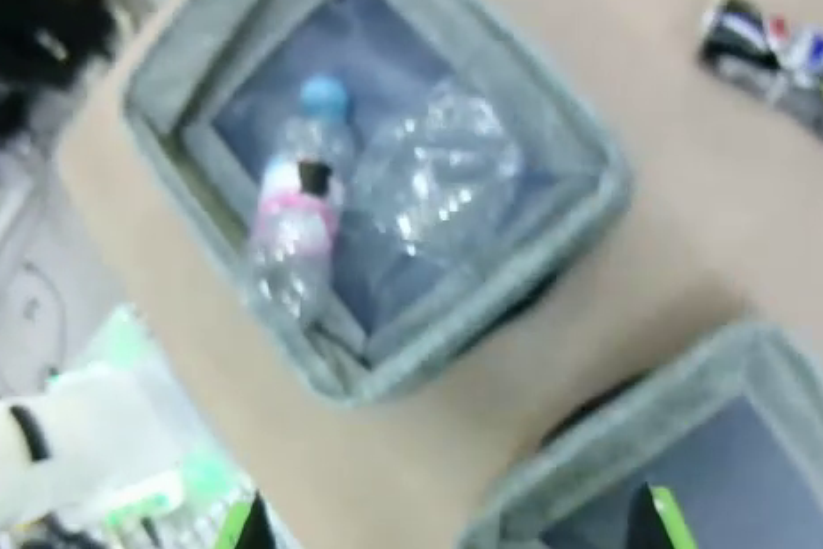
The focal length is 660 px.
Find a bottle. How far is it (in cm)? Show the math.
Location: (311, 164)
Opposite edges: (259, 191), (342, 206)
Size in the image = √((342 - 259)² + (206 - 191)²) = 84 px
Actual size ≈ 4.8 cm
Depth = focal length × actual size / size in the image = 660 × 4.8 / 84 = 37.7 cm
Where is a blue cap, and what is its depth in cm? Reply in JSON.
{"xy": [322, 98], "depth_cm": 40.6}
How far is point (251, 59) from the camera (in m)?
0.44
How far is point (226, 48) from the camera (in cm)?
42.3
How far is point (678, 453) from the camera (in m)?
0.36
